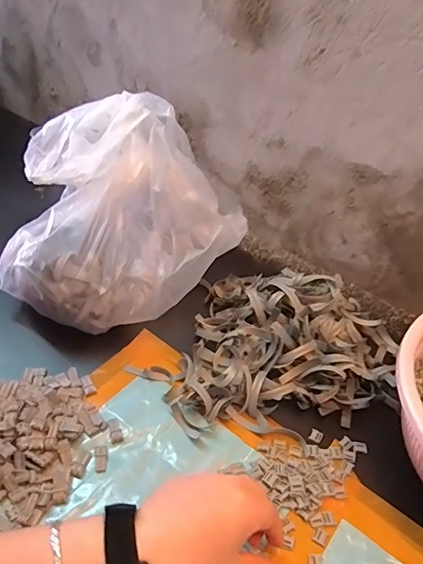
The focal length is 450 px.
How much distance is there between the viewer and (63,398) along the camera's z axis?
451mm

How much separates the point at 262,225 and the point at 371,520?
43.7cm

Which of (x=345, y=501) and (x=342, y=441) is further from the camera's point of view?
(x=342, y=441)

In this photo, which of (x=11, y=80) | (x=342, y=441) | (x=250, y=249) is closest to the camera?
(x=342, y=441)

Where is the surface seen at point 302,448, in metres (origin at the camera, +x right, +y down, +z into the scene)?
(0.091, 0.168, 0.436)

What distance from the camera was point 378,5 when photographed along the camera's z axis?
1.568ft

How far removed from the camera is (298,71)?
55.7 centimetres

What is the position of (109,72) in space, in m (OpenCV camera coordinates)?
(-0.169, -0.340, 0.774)

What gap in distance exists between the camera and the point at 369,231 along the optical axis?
1.944 ft

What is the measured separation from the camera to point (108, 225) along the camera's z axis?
528 millimetres

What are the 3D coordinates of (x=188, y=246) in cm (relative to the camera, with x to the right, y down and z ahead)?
(-2.8, -4.1, 56.1)

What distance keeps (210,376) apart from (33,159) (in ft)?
1.119

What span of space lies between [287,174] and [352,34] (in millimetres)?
177

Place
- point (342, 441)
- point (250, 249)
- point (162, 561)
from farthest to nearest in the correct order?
point (250, 249), point (342, 441), point (162, 561)

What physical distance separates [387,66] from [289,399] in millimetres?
362

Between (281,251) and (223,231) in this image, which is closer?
(223,231)

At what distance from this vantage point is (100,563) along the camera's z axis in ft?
0.877

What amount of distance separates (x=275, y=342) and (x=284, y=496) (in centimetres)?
16.3

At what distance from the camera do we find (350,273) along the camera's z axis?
64.5cm

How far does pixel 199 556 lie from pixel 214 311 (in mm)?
325

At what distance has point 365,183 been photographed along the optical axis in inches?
22.28

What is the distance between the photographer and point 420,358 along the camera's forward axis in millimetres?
451

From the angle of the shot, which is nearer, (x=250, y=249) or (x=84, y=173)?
(x=84, y=173)
